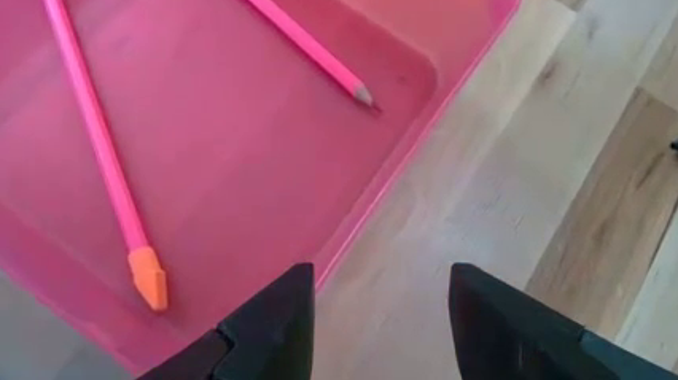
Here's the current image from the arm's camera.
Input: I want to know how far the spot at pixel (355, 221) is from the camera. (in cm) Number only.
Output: 22.2
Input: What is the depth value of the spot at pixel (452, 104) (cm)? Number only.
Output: 24.4
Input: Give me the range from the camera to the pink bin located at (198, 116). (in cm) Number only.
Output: 23.1
